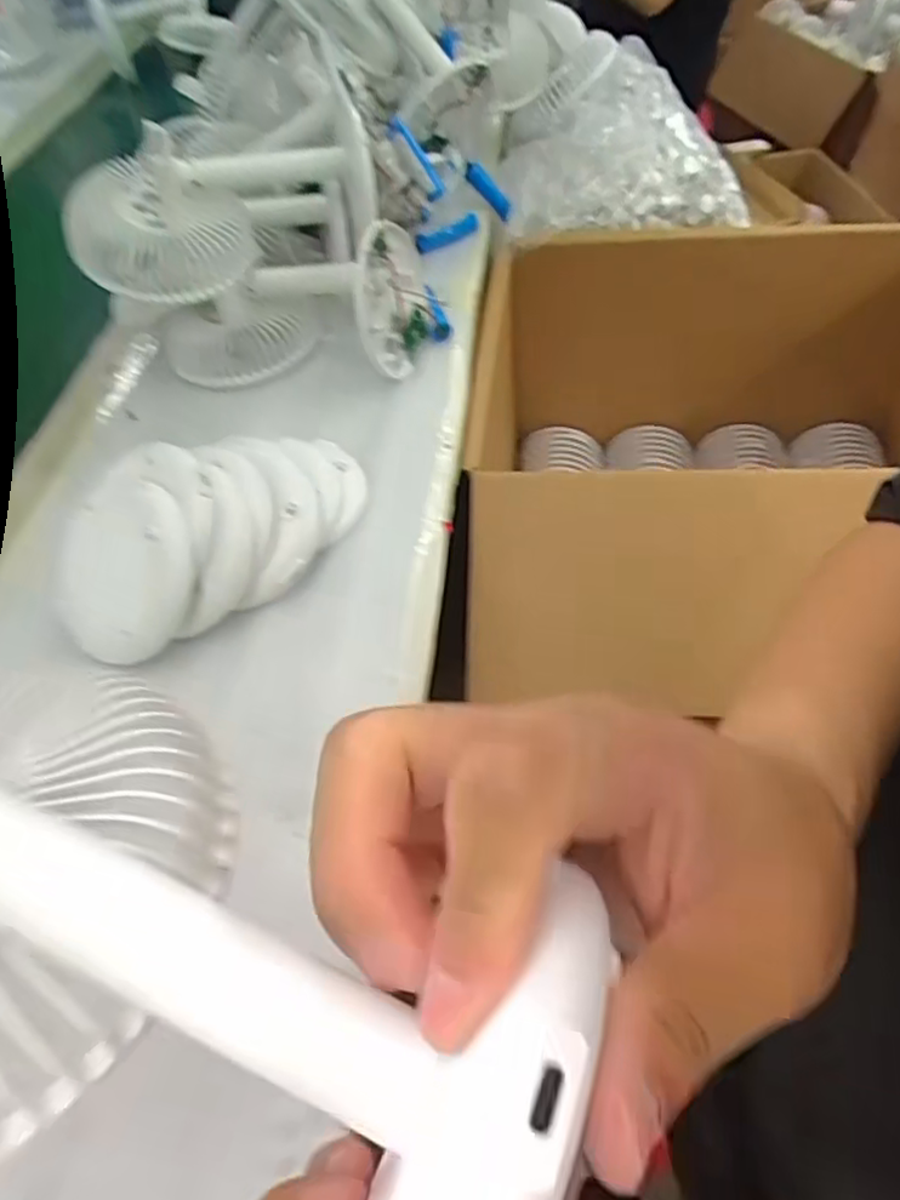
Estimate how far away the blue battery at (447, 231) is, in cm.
72.3
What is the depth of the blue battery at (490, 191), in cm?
79.5
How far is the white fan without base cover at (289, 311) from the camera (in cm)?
61.3
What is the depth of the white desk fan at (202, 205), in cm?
57.9
